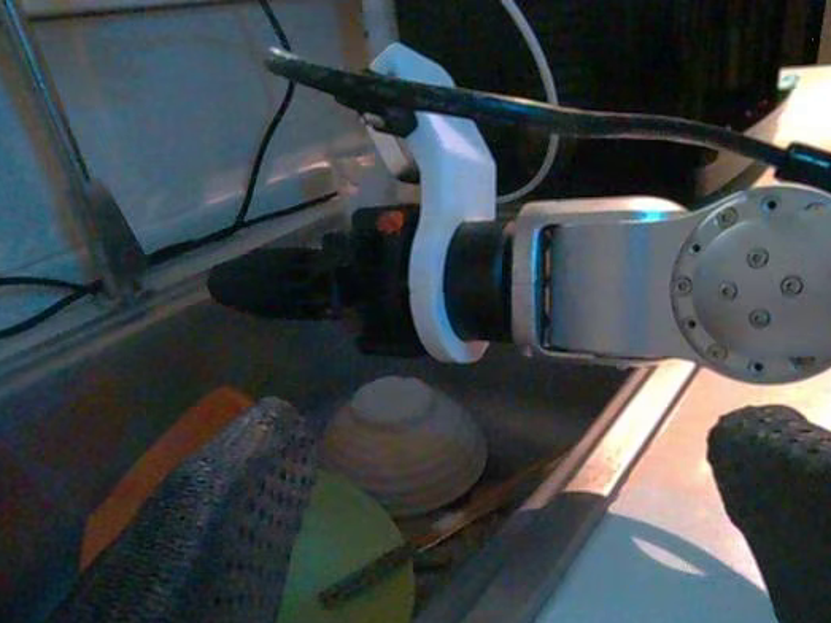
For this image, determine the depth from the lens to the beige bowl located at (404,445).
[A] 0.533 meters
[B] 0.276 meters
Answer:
A
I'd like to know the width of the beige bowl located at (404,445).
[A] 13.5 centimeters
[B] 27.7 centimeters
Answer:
A
